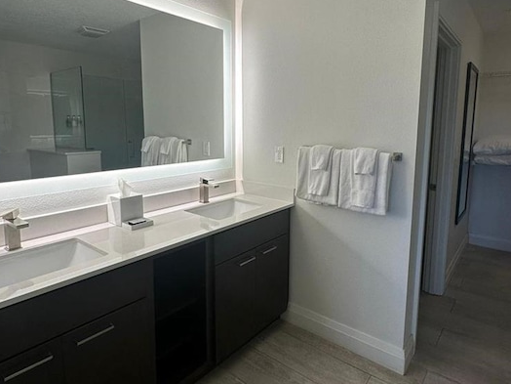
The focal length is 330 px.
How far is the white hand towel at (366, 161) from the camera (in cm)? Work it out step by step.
Endpoints: (365, 148), (365, 175)
Actual size ≈ 15.2 cm
Size in pixels = 175 − 148 = 27 px
Depth = focal length × actual size ÷ size in pixels = 330 × 15.2 ÷ 27 = 185.8 cm
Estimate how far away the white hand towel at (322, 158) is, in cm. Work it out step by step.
Endpoints: (321, 145), (321, 171)
Actual size ≈ 16.6 cm
Size in pixels = 171 − 145 = 26 px
Depth = focal length × actual size ÷ size in pixels = 330 × 16.6 ÷ 26 = 210.7 cm
